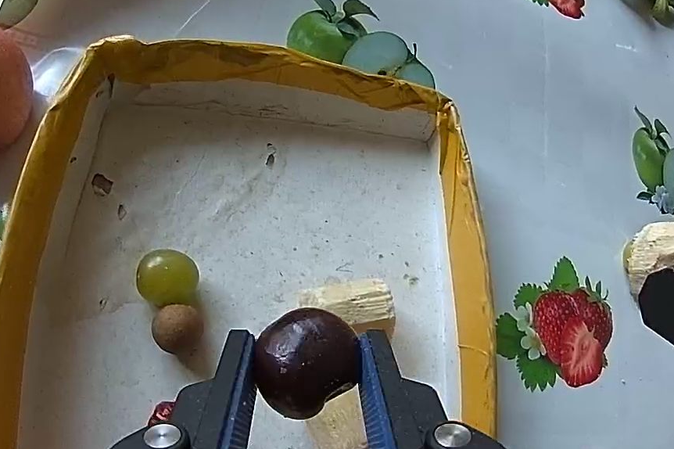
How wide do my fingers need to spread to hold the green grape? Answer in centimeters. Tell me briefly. It's about 2.6 centimetres across.
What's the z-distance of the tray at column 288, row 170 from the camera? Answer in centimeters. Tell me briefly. Around 24.1 centimetres.
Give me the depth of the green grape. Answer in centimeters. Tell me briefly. It's 19.0 centimetres away.
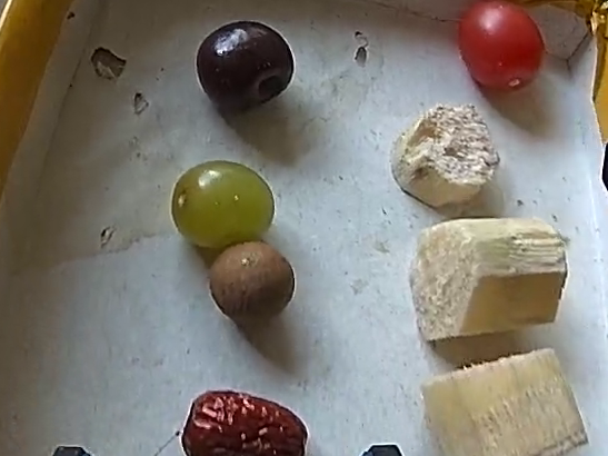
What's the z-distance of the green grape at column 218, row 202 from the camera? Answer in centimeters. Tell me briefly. Around 17.4 centimetres.
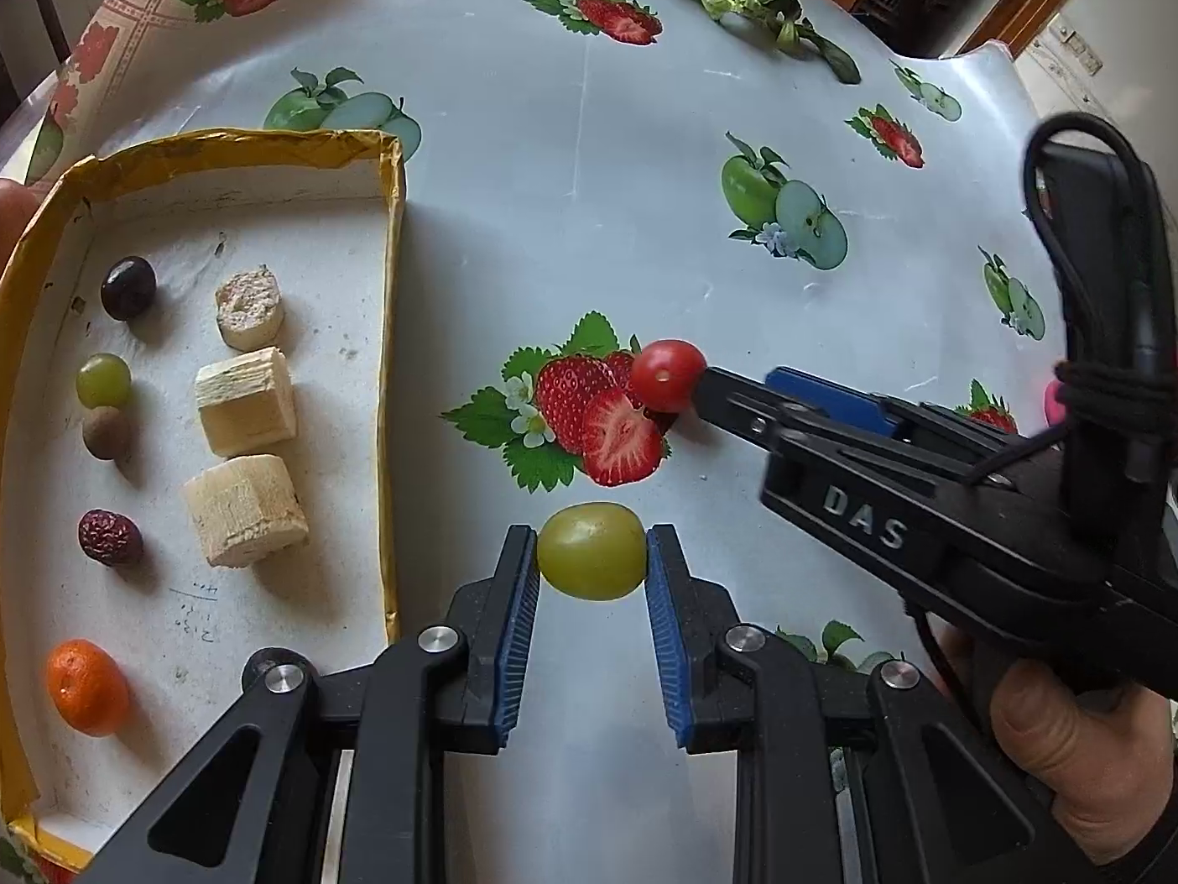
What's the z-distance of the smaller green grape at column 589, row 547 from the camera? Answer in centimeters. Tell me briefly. Around 11.2 centimetres.
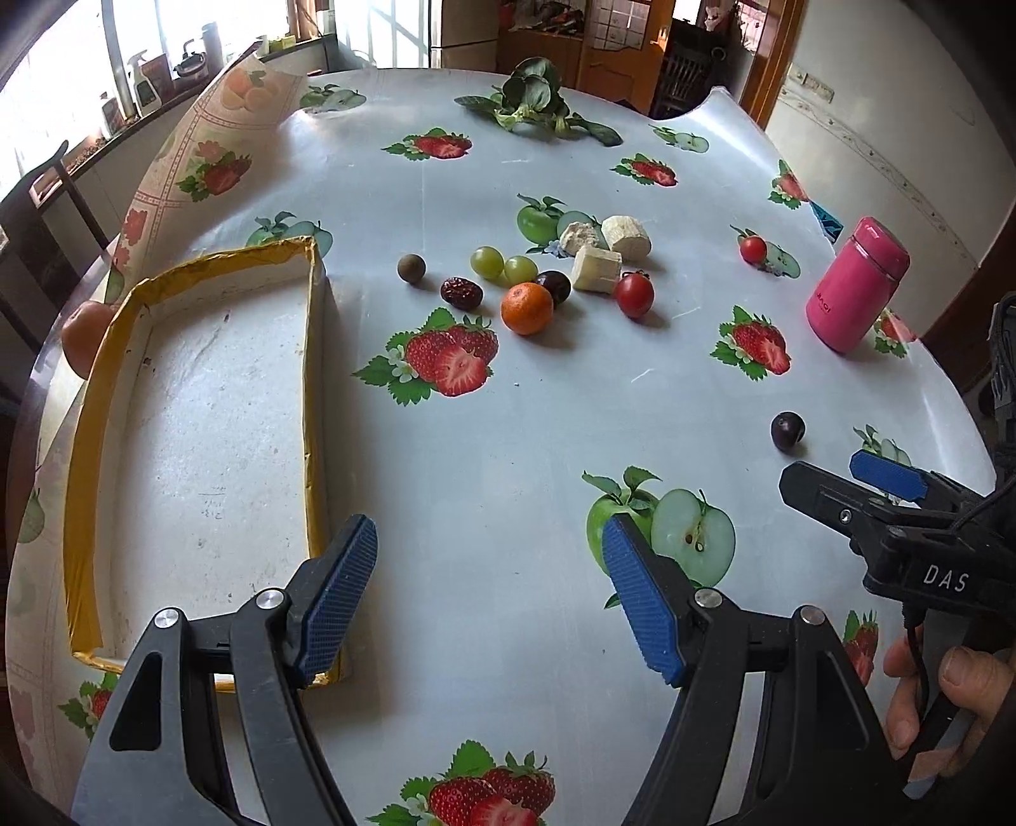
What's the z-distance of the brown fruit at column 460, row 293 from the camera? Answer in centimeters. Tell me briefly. Around 26.0 centimetres.
